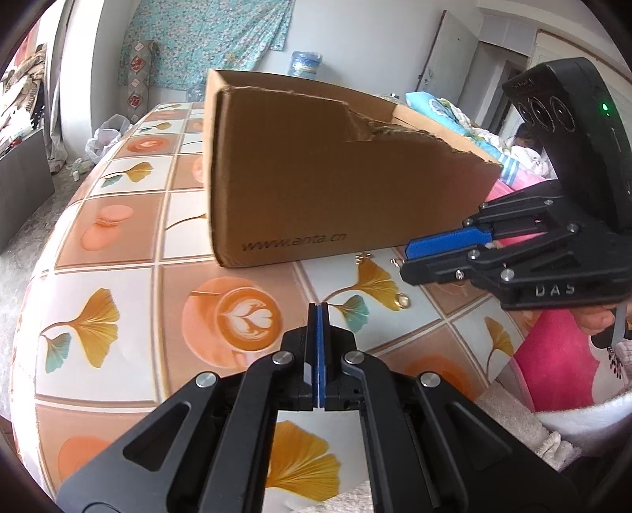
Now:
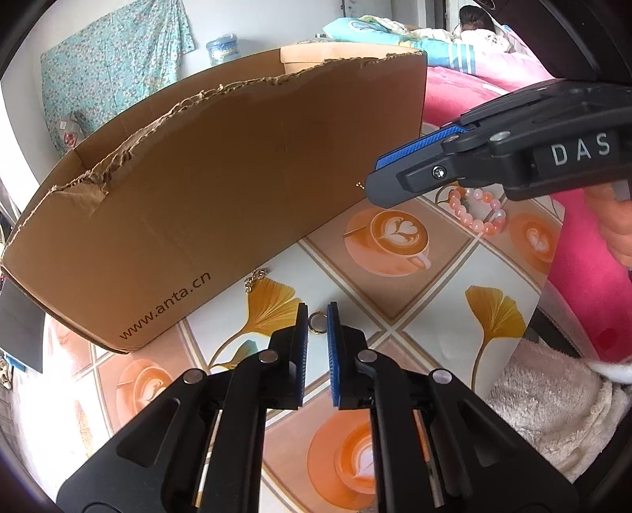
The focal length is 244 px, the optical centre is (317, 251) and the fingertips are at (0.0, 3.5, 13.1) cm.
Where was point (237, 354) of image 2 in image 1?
[348, 302]
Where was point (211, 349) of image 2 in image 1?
[324, 291]
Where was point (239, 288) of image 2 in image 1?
[348, 259]
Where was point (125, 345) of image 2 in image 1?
[233, 257]
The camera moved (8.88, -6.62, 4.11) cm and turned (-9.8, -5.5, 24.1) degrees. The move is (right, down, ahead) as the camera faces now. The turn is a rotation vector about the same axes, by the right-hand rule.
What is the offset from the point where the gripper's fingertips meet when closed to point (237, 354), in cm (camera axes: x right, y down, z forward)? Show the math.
Match in image 1: (348, 302)
Lens distortion: noticeable, but triangulation still works here
Without the rotation = (348, 302) rotated by (9.8, 5.5, -24.1) degrees = (381, 239)
Shift in x = 381 − 237 = 144 px
Pixels from centre = 381 − 317 = 64 px
Depth = (focal length × move right − pixels from centre × move ahead) ÷ shift = (244 × 8.88 − 64 × 4.11) ÷ 144 = (2166.72 − 263.04) ÷ 144 = 1903.68 ÷ 144 = 13.2 cm
Right of the camera ≈ -4.9 cm
Down from the camera ≈ 6.3 cm
Offset = (right, down, depth) − fingertips = (-4.9, 6.3, 13.2) − (0.0, 3.5, 13.1) = (-4.9, 2.8, 0.1) cm
If I closed now, would that point be between the fingertips? no
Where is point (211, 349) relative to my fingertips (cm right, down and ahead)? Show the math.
Match in image 1: (324, 291)
Lens distortion: too large to triangulate
Estimated depth ≈ 12.7 cm
Right of the camera ≈ -6.3 cm
Down from the camera ≈ 5.8 cm
Offset = (right, down, depth) − fingertips = (-6.3, 5.8, 12.7) − (0.0, 3.5, 13.1) = (-6.3, 2.3, -0.4) cm
If I closed now, would that point be between the fingertips? no
